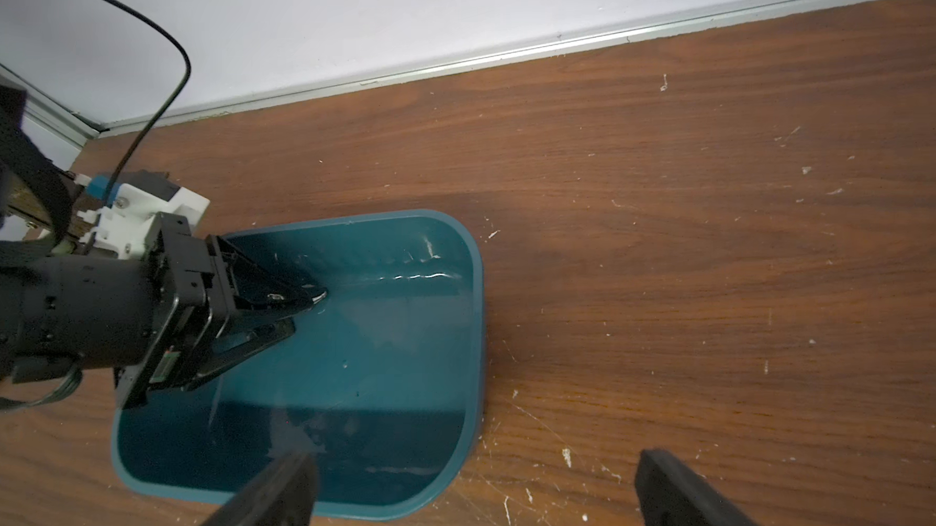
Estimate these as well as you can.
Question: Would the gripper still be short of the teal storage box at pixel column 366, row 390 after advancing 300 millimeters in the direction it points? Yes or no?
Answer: no

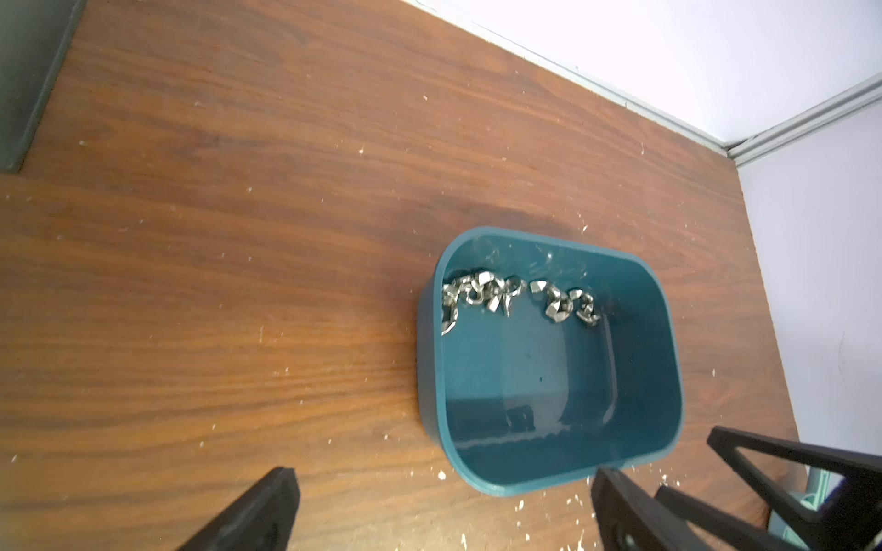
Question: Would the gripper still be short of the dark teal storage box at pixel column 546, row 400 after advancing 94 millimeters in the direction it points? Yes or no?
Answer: yes

